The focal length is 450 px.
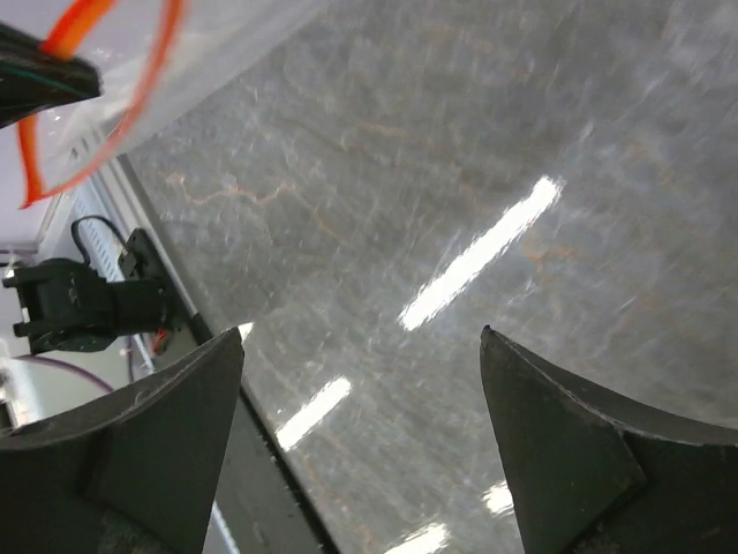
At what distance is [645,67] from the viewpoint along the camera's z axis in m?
0.255

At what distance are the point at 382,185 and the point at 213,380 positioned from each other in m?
0.266

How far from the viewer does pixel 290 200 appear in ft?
1.370

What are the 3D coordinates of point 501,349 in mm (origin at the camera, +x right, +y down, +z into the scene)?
(38, 20, 126)

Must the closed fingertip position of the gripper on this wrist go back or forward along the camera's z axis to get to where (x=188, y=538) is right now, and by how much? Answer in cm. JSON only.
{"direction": "back", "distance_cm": 4.7}

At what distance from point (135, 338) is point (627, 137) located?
0.569 meters

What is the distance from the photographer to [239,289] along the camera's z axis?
463 mm

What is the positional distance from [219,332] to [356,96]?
0.282 metres

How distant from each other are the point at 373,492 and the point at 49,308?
33.5 cm

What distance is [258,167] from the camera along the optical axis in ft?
1.441

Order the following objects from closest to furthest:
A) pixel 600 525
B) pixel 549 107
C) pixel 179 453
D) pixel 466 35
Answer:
pixel 600 525 < pixel 179 453 < pixel 549 107 < pixel 466 35

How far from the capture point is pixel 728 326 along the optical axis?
23.9cm

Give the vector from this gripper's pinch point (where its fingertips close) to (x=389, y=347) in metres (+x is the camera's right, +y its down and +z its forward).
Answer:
(0.020, 0.035, 0.213)

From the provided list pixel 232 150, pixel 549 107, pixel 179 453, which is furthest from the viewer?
pixel 232 150

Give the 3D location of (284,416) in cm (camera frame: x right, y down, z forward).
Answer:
(-8.0, 13.3, 43.3)

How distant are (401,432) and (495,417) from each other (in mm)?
241

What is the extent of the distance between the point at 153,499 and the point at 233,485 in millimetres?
441

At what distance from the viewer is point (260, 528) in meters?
0.456

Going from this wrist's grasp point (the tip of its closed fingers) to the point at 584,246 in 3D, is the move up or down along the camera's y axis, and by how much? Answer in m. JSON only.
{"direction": "up", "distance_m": 0.040}

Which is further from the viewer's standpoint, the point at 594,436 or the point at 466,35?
the point at 466,35

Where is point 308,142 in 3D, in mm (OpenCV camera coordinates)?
(-52, -121, 402)

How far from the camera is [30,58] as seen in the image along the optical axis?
198mm

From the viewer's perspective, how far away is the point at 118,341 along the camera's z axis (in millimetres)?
606

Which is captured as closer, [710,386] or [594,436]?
[594,436]

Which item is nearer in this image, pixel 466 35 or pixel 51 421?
pixel 51 421

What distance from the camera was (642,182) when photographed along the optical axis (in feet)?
0.847

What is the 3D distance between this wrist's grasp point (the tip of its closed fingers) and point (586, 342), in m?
0.191
